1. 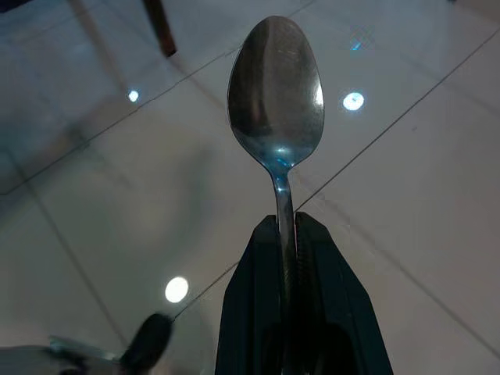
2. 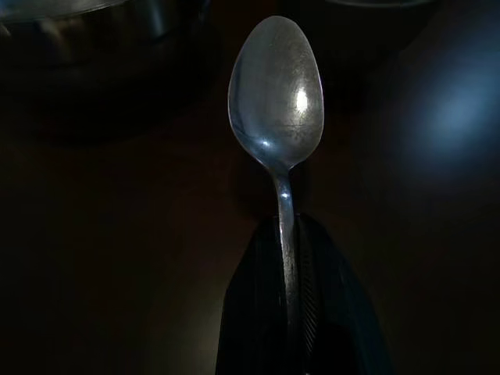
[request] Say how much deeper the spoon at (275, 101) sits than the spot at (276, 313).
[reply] 49 millimetres
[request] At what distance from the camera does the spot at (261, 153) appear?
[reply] 116 millimetres
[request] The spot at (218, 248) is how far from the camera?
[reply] 147 millimetres
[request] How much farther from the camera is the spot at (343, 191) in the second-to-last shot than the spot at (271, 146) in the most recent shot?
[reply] 663 millimetres
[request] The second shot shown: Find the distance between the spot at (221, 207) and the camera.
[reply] 151 millimetres
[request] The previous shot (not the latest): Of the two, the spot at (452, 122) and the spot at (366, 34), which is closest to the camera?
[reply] the spot at (452, 122)
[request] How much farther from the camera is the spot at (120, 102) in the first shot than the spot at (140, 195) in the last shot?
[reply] 812 millimetres
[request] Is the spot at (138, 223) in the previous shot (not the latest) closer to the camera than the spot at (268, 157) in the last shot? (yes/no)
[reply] no
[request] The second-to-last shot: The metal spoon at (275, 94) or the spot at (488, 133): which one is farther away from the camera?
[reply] the spot at (488, 133)
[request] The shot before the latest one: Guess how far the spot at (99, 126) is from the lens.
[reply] 925 millimetres
